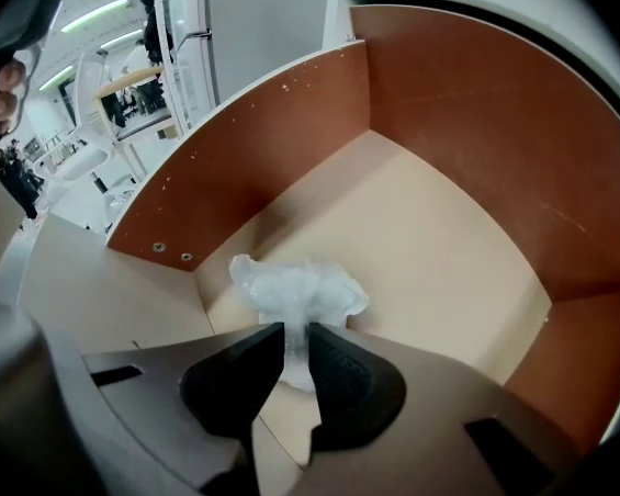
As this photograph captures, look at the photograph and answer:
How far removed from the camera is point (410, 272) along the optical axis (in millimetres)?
121

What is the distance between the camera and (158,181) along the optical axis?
0.080 meters

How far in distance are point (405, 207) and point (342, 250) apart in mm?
68

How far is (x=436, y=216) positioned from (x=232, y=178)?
6.86 inches

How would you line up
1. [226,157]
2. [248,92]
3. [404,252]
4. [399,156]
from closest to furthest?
1. [248,92]
2. [226,157]
3. [404,252]
4. [399,156]

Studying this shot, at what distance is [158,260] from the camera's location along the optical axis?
0.397ft

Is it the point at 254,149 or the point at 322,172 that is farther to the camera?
the point at 322,172

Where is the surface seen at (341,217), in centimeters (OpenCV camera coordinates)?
(2.8, -2.7, 14.4)

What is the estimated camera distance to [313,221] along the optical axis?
0.487 feet

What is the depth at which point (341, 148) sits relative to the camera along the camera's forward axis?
0.162 meters

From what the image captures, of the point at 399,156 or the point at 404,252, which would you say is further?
the point at 399,156

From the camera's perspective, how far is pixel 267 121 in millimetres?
99

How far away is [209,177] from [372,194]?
0.138 metres

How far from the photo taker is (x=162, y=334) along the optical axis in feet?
0.302

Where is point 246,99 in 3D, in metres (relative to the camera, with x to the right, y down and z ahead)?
(-0.039, -0.096, 0.079)

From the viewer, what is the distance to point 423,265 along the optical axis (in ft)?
0.392

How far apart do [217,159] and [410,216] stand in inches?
6.31

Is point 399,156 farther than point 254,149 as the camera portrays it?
Yes

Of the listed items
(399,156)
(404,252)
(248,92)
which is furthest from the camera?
(399,156)

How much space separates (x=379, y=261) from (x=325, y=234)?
0.050 meters

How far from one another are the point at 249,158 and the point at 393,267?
14.1 cm

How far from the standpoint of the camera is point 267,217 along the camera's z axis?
0.516 ft

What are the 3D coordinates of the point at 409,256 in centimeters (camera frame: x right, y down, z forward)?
(8.0, 0.7, 12.4)
